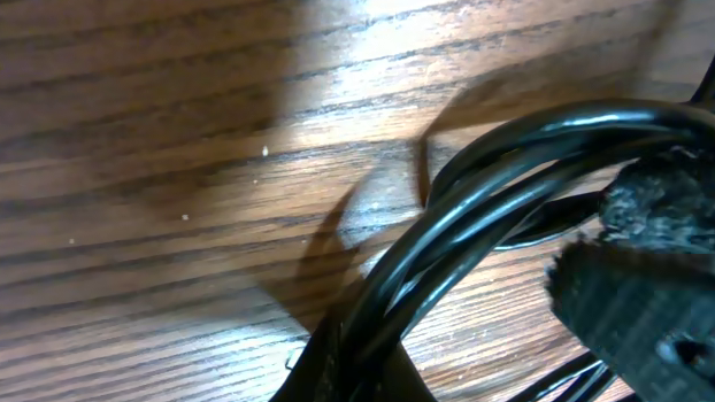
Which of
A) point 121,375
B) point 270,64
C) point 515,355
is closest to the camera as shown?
point 270,64

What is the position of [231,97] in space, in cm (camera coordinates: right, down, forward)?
(-2.1, -1.7, 6.2)

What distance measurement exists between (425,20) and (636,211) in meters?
0.056

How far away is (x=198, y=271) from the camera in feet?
0.250

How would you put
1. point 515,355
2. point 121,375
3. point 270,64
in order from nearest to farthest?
1. point 270,64
2. point 121,375
3. point 515,355

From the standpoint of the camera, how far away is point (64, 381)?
7.9 centimetres

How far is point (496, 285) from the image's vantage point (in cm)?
10.9

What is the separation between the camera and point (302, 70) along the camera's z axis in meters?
0.064

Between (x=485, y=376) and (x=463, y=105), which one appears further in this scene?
(x=485, y=376)

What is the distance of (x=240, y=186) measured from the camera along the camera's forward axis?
0.231 feet

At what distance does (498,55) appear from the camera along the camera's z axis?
0.073 m

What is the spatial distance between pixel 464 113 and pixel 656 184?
39 mm

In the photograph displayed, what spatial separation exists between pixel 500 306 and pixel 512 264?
17 mm

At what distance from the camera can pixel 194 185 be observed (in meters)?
0.068

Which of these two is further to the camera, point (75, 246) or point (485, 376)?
point (485, 376)

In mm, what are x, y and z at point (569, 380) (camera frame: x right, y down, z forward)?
(85, 72, 146)

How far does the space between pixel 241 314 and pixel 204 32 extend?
2.32 inches

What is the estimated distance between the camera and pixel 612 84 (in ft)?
0.282

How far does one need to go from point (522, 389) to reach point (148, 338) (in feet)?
0.452

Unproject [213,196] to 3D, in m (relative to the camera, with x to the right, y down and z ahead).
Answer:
(-0.027, -0.001, 0.070)

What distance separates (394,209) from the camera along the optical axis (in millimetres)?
84

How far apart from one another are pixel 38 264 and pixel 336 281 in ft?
0.187
